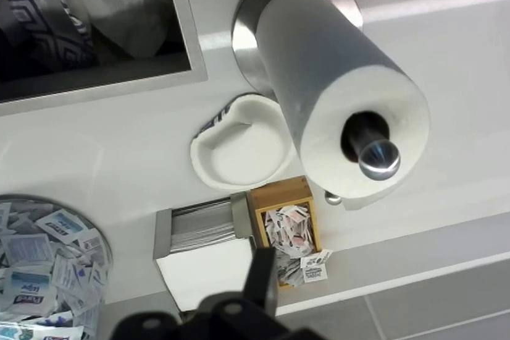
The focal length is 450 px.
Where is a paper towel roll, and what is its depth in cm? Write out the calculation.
Pixel: (335, 77)
Endpoints: (291, 135), (378, 49)
Size in the image = sqrt((378 - 291)**2 + (135 - 49)**2) = 122 px
True size ~ 9.5 cm
Depth = focal length * true size / size in the image = 450 * 9.5 / 122 = 35.0 cm
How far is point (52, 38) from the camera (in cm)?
69.8
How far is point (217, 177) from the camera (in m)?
0.650
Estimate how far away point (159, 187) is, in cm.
67.2
